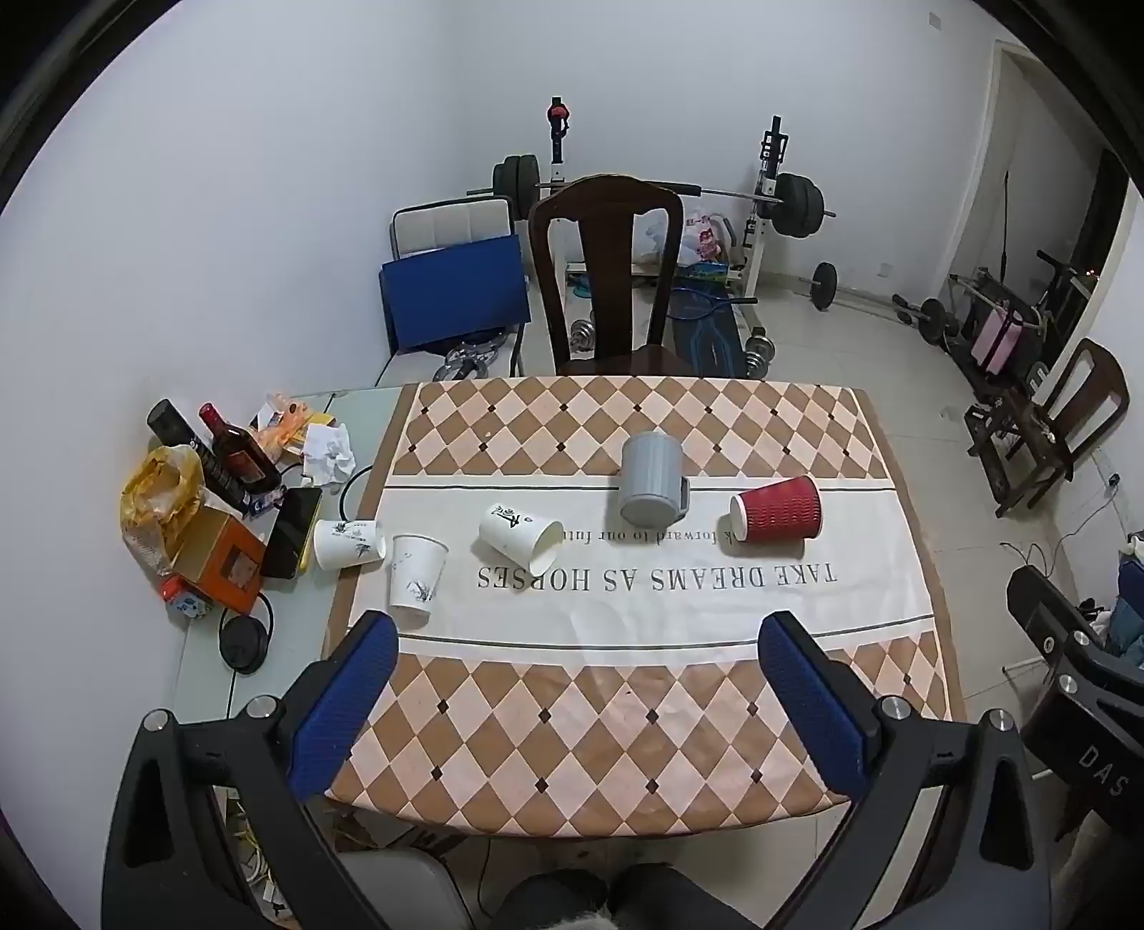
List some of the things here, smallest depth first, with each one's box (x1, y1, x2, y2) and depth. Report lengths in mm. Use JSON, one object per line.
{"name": "orange cardboard box", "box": [173, 506, 265, 614], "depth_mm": 443}
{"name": "white paper cup", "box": [390, 534, 448, 615], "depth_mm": 492}
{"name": "white paper cup", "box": [479, 504, 563, 577], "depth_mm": 493}
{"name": "red paper cup", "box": [729, 476, 822, 543], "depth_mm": 501}
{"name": "white paper cup", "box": [313, 520, 386, 570], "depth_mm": 507}
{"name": "gray mug", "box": [619, 431, 689, 529], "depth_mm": 523}
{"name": "black smartphone", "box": [261, 487, 322, 579], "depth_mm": 545}
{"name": "crumpled white tissue", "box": [302, 423, 355, 486], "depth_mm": 653}
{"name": "dark wooden chair", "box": [528, 175, 694, 376], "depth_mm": 958}
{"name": "black barbell", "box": [467, 155, 836, 238], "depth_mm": 1495}

